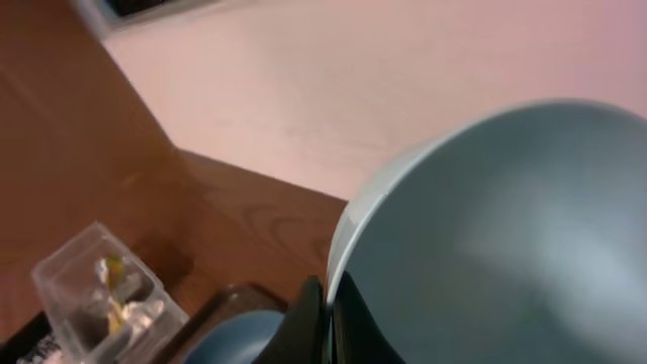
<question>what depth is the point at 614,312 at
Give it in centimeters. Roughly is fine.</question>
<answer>about 13 centimetres</answer>
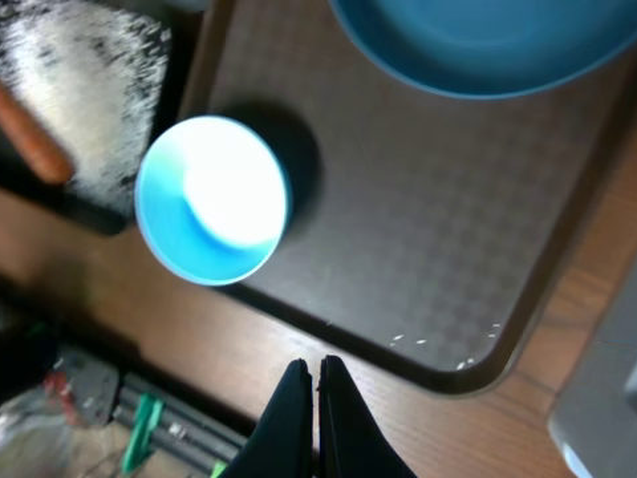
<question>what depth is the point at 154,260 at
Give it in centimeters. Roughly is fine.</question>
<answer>about 39 centimetres</answer>
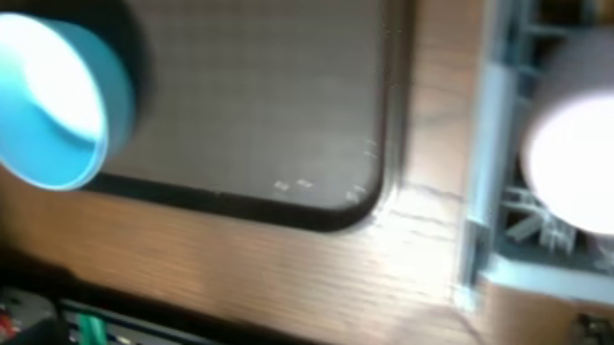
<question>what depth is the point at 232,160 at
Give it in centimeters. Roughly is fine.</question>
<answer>about 36 centimetres</answer>
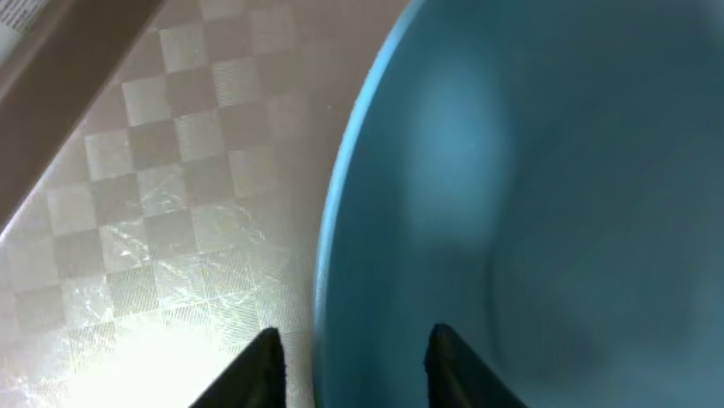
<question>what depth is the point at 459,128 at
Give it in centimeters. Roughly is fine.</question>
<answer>about 11 centimetres</answer>
